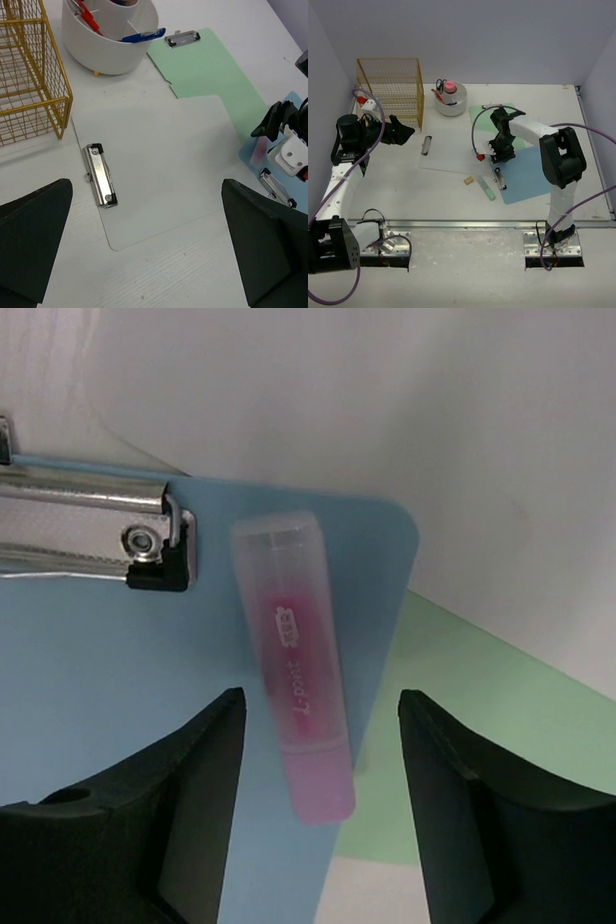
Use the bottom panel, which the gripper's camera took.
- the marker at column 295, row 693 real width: 2.2 cm
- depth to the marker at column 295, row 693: 14.6 cm
